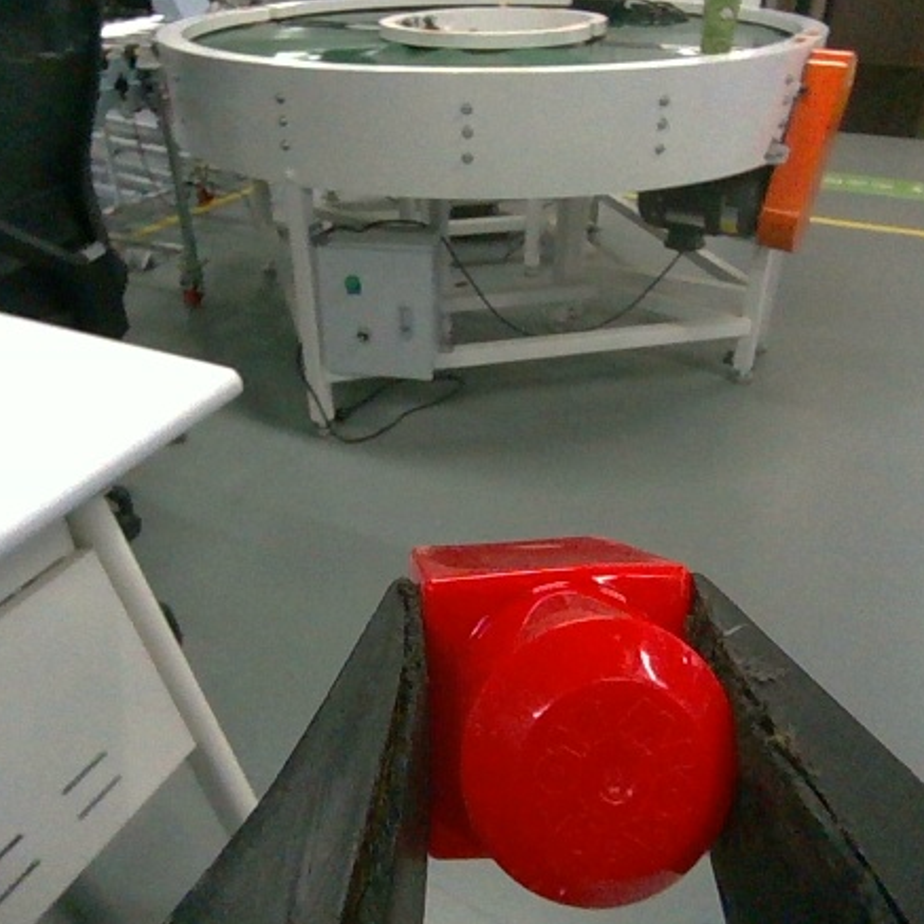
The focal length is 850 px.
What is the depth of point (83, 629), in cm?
77.0
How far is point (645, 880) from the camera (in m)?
0.074
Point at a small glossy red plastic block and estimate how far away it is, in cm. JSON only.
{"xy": [584, 762], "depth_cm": 7.3}
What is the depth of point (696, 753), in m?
0.074
